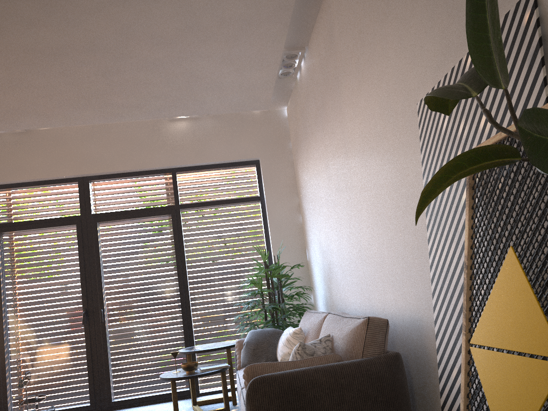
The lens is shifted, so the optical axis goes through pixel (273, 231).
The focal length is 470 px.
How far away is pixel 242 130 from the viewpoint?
20.6 feet

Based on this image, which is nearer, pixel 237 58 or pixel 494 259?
pixel 494 259

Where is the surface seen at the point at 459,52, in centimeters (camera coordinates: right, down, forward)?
(81, -79, 208)

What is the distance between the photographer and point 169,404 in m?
5.59

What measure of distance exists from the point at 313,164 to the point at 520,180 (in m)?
3.62

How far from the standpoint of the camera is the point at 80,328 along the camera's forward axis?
586 centimetres

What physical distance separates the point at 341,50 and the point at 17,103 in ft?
11.2

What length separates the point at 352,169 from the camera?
3797 mm

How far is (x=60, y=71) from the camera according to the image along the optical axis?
443 cm

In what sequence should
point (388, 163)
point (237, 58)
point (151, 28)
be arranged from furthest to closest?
point (237, 58)
point (151, 28)
point (388, 163)

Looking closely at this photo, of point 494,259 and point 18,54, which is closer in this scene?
point 494,259

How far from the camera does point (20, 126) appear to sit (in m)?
5.50

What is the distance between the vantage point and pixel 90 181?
6.11m

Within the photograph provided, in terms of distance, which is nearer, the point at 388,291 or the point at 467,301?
the point at 467,301

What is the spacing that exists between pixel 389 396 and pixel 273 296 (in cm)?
276

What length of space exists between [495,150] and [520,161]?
36.1 inches

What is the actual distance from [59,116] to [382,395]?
15.3 feet

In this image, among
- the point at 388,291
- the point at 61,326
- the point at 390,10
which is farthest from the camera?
the point at 61,326

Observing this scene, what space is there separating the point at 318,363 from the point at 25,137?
5.03m

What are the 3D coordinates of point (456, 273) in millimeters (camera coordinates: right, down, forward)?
(820, 187, 2131)

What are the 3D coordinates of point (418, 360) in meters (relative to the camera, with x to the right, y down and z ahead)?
(0.89, 0.79, 2.91)

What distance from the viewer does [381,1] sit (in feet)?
9.34

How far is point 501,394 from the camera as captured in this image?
1.58 metres
